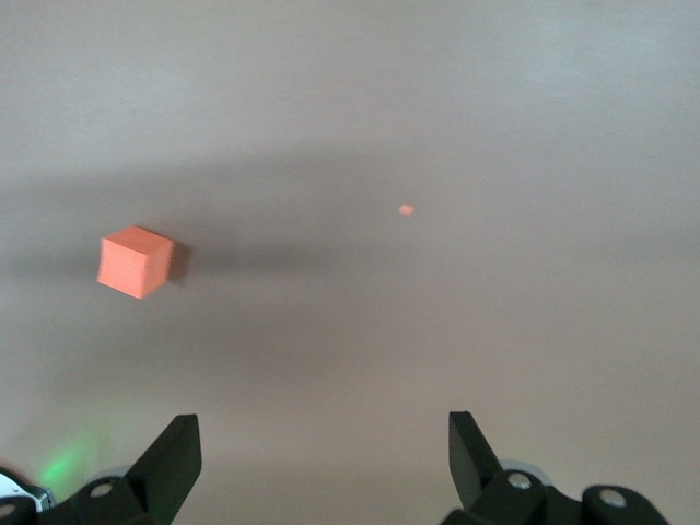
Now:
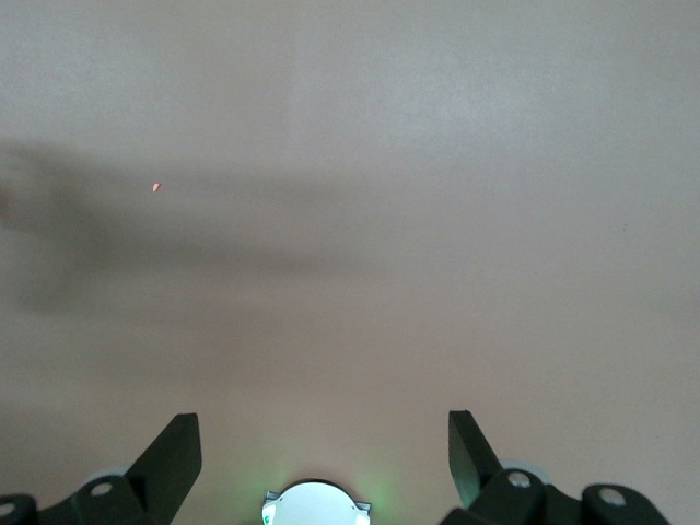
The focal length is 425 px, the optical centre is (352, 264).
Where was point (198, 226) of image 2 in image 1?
[457, 254]
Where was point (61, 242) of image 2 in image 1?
[294, 288]
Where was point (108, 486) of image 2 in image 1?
on the gripper
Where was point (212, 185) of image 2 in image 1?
[477, 203]
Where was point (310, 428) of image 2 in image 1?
[589, 475]
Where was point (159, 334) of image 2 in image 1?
[406, 379]
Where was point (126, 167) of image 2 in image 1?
[369, 195]
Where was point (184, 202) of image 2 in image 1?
[440, 228]
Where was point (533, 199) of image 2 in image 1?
out of view
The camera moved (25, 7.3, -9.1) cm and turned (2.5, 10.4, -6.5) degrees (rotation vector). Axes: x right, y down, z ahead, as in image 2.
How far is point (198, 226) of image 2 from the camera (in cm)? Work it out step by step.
In image 1: (457, 254)
Lens distortion: small
With the camera's turn undone = (457, 254) rotated by (-2.5, -10.4, 6.5) degrees = (377, 280)
Shift in x = 377 − 198 = 179 px
Pixels from centre = 377 − 352 = 25 px
Depth = (focal length × move right − pixels from centre × move ahead) ÷ shift = (425 × 25 − 25 × (-9.1)) ÷ 179 = (10625 − (-227.5)) ÷ 179 = 10852.5 ÷ 179 = 60.6 cm
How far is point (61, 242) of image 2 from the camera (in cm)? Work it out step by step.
In image 1: (294, 288)
Lens distortion: small
With the camera's turn undone = (294, 288) rotated by (-2.5, -10.4, 6.5) degrees = (209, 297)
Shift in x = 209 − 61 = 148 px
Pixels from centre = 209 − 352 = -143 px
Depth = (focal length × move right − pixels from centre × move ahead) ÷ shift = (425 × 25 − (-143) × (-9.1)) ÷ 148 = (10625 − 1301.3) ÷ 148 = 9323.7 ÷ 148 = 63.0 cm
